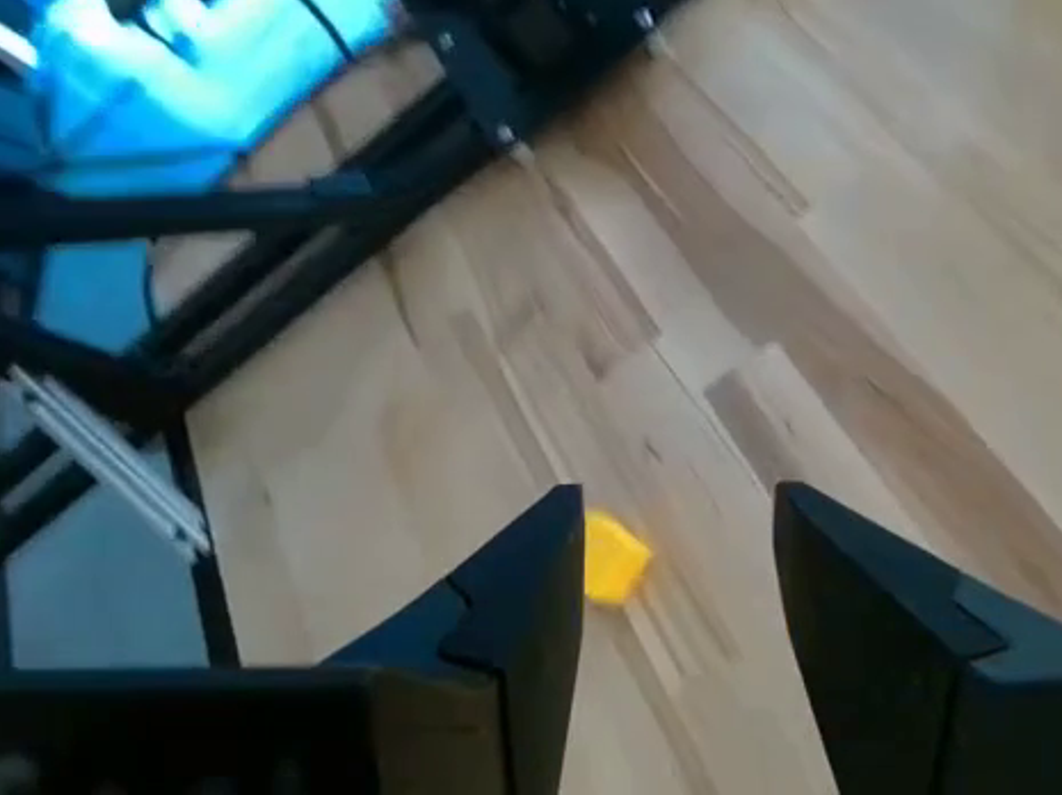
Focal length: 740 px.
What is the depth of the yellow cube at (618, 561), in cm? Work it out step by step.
Actual size ≈ 4.0 cm
Edge pixels: (618, 519), (618, 606)
Size in the image = 606 − 519 = 87 px
Distance = focal length × actual size / size in the image = 740 × 4.0 / 87 = 34.0 cm
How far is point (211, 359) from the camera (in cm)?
51.7
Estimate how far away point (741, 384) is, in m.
0.366
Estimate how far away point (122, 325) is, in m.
0.531
